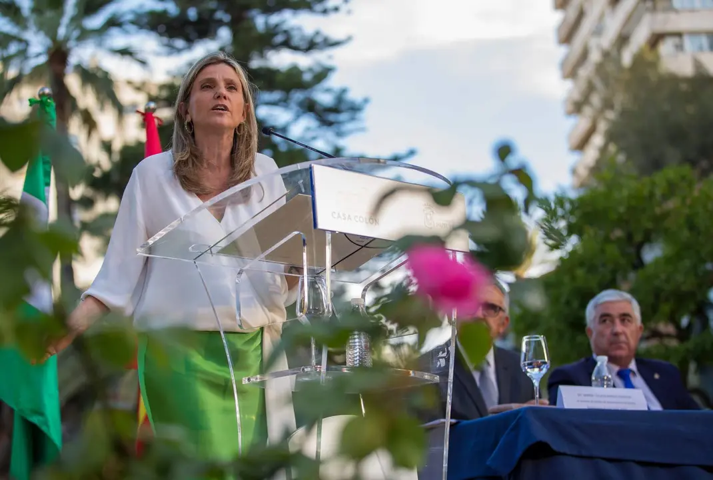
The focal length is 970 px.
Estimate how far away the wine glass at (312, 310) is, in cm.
194.2
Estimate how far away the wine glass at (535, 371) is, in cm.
360.9
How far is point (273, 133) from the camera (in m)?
2.383
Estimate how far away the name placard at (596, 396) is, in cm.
332.0
